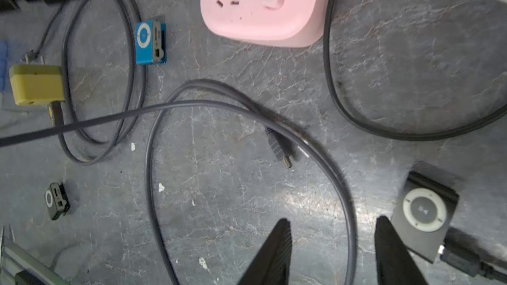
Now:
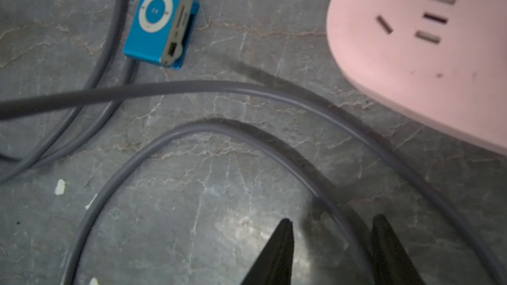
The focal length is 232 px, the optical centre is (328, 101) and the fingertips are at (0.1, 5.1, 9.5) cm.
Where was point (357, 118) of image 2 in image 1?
[246, 55]
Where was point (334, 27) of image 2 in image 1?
[204, 12]
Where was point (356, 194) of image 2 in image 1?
[253, 94]
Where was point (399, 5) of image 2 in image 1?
out of view
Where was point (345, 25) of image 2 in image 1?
[207, 10]
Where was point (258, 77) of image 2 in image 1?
[200, 52]
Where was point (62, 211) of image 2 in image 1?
[137, 157]
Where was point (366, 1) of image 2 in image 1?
out of view
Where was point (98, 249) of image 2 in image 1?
[157, 168]
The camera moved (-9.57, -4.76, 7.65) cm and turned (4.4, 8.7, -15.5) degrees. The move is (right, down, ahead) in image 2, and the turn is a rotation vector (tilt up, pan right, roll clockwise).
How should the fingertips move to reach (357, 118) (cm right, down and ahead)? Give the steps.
Match in image 1: (246, 55)
Lens distortion: small
Corrected for the turn = (246, 55) rotated by (-4.4, -8.7, 15.5) degrees = (220, 45)
Disparity in x = 220 − 357 = -137 px
Pixels from centre = 220 − 328 = -108 px
Depth = (focal length × move right − pixels from centre × move ahead) ÷ disparity = (232 × (-9.57) − (-108) × 7.65) ÷ (-137) = (-2220.24 − (-826.2)) ÷ (-137) = -1394.04 ÷ (-137) = 10.2 cm
Right of the camera = (x − centre x) × depth ÷ focal length = (357 − 328) × 10.2 ÷ 232 = 1.3 cm
Down from the camera = (y − centre y) × depth ÷ focal length = (118 − 101) × 10.2 ÷ 232 = 0.7 cm
From the fingertips = (right, down, depth) − fingertips = (1.3, 0.7, 10.2) − (0.1, 5.1, 9.5) = (1.2, -4.4, 0.7) cm
Between the fingers? no
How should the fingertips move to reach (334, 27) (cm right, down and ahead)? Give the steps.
Match in image 1: (204, 12)
Lens distortion: small
Corrected for the turn = (204, 12) rotated by (-4.4, -8.7, 15.5) degrees = (189, -11)
Disparity in x = 189 − 334 = -145 px
Pixels from centre = 189 − 328 = -139 px
Depth = (focal length × move right − pixels from centre × move ahead) ÷ disparity = (232 × (-9.57) − (-139) × 7.65) ÷ (-145) = (-2220.24 − (-1063.35)) ÷ (-145) = -1156.89 ÷ (-145) = 8.0 cm
Right of the camera ≈ 0.2 cm
Down from the camera ≈ -2.4 cm
From the fingertips = (right, down, depth) − fingertips = (0.2, -2.4, 8.0) − (0.1, 5.1, 9.5) = (0.1, -7.5, -1.5) cm
Between the fingers? no
